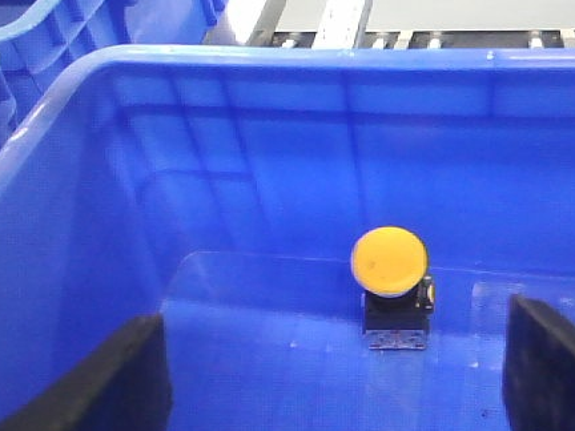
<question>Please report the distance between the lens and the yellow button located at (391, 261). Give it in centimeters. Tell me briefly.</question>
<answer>It's roughly 32.8 cm from the lens.</answer>
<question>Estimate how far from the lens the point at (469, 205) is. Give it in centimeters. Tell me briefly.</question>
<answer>35.9 cm, roughly.</answer>
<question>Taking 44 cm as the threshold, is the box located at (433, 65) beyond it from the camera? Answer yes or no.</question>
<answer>no</answer>
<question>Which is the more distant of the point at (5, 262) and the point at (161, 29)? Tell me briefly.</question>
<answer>The point at (161, 29) is the more distant one.</answer>
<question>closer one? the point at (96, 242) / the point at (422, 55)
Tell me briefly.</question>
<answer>The point at (422, 55) is nearer the lens.</answer>
